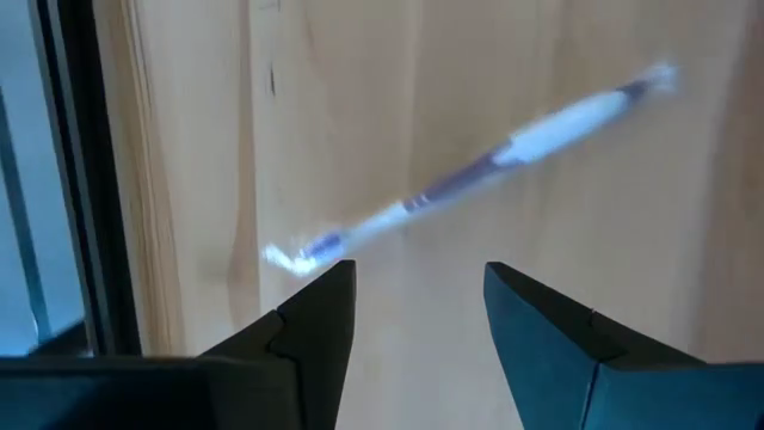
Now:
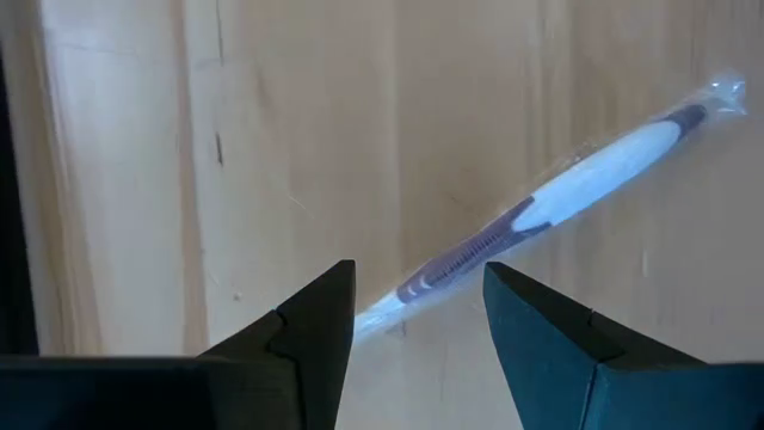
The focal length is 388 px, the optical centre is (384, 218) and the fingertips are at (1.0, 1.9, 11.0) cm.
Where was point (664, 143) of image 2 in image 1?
[614, 109]
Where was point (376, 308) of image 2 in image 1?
[387, 212]
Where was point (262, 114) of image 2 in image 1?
[309, 54]
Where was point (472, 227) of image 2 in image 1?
[465, 158]
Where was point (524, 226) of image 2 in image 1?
[503, 161]
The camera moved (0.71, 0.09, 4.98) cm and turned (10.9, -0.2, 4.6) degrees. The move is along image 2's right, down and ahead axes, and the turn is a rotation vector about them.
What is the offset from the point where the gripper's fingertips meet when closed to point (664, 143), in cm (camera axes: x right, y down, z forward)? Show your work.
Same point in image 1: (614, 109)
Lens distortion: small
Corrected for the turn = (614, 109) rotated by (-10.9, 0.2, -4.6) degrees = (601, 168)
Parallax in x = 601 − 664 = -63 px
Pixels from centre = 601 − 384 = 217 px
Depth = (focal length × move right − pixels from centre × move ahead) / parallax = (388 × 0.71 − 217 × 4.98) / (-63) = (275.48 − 1080.66) / (-63) = -805.18 / (-63) = 12.8 cm
Right of the camera = (x − centre x) × depth / focal length = (664 − 384) × 12.8 / 388 = 9.2 cm
Down from the camera = (y − centre y) × depth / focal length = (143 − 218) × 12.8 / 388 = -2.5 cm
From the fingertips = (right, down, depth) − fingertips = (9.2, -2.5, 12.8) − (1.0, 1.9, 11.0) = (8.2, -4.4, 1.8) cm
Between the fingers? no
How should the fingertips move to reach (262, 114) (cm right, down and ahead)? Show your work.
Same point in image 1: (309, 54)
Lens distortion: small
Corrected for the turn = (309, 54) rotated by (-10.9, 0.2, -4.6) degrees = (305, 141)
Parallax in x = 305 − 262 = 43 px
Pixels from centre = 305 − 384 = -79 px
Depth = (focal length × move right − pixels from centre × move ahead) / parallax = (388 × 0.71 − (-79) × 4.98) / 43 = (275.48 − (-393.42)) / 43 = 668.9 / 43 = 15.6 cm
Right of the camera = (x − centre x) × depth / focal length = (262 − 384) × 15.6 / 388 = -4.9 cm
Down from the camera = (y − centre y) × depth / focal length = (114 − 218) × 15.6 / 388 = -4.2 cm
From the fingertips = (right, down, depth) − fingertips = (-4.9, -4.2, 15.6) − (1.0, 1.9, 11.0) = (-5.9, -6.1, 4.6) cm
Between the fingers? no
